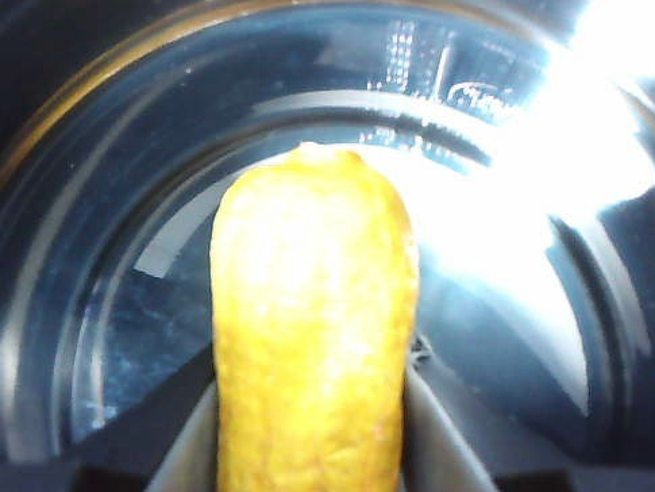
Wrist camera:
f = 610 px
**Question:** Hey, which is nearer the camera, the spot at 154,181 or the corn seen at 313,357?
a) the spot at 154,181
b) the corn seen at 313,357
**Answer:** b

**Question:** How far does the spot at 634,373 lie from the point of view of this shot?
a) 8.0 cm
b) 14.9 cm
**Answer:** b

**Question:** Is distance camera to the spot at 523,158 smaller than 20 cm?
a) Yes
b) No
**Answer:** a

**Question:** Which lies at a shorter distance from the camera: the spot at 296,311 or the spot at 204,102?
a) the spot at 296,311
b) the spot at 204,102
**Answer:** a

